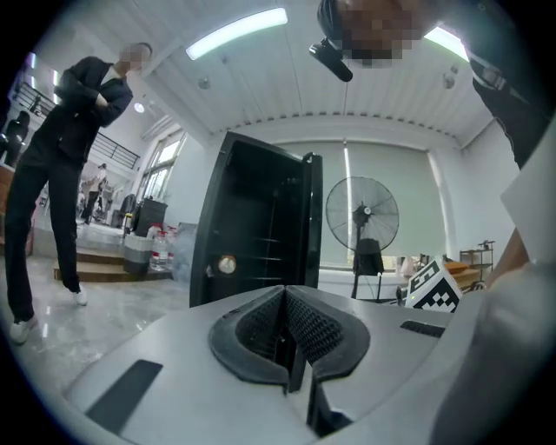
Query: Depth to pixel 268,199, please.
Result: approximately 0.75 m
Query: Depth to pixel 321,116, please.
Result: approximately 1.88 m
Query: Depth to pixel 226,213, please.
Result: approximately 0.63 m
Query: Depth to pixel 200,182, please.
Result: approximately 2.36 m
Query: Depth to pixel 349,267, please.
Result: approximately 1.62 m
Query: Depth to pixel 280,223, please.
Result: approximately 0.66 m
